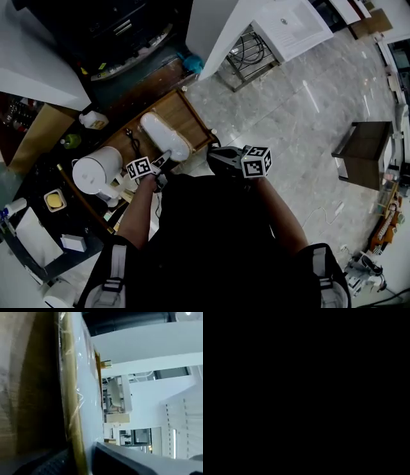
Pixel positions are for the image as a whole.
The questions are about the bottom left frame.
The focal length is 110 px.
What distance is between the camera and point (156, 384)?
15.256 ft

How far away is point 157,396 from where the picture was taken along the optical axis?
457.1 centimetres

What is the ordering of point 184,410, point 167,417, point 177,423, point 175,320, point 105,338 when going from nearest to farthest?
1. point 105,338
2. point 175,320
3. point 184,410
4. point 177,423
5. point 167,417

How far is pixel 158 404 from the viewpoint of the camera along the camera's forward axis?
14.847 feet

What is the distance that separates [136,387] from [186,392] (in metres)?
2.095

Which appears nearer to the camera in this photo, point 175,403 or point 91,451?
point 91,451

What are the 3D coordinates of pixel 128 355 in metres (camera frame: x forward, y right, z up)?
(0.635, 0.163, 0.218)

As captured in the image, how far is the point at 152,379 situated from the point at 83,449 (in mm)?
5212

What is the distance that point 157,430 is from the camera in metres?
4.711

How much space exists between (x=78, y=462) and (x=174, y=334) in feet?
2.676

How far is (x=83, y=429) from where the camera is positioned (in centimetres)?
9.4

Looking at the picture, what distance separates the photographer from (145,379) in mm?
5022

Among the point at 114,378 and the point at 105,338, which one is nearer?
the point at 105,338

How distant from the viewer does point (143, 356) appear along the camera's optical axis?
617 millimetres

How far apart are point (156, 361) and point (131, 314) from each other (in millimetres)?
489

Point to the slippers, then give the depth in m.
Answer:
(73, 367), 0.095 m

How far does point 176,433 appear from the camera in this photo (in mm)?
3655

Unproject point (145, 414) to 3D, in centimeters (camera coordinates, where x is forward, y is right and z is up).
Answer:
(462.2, 184.1, -86.4)
